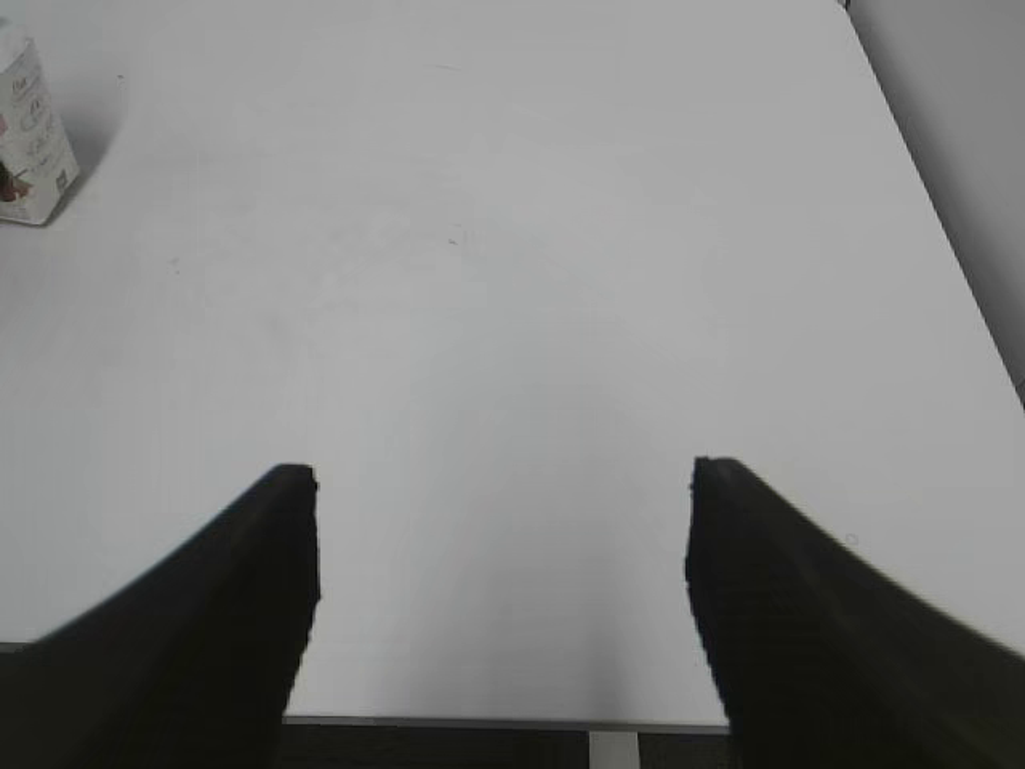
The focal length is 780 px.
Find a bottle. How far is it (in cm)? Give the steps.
Location: (32, 135)
Edges: (40, 56), (40, 225)
Apparent span = 225 - 56 = 169 px
True span ≈ 9.6 cm
Distance from the camera = focal length * true span / apparent span = 780 * 9.6 / 169 = 44.3 cm
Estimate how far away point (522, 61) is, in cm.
60.7
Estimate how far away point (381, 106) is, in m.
0.557
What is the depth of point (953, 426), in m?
0.433
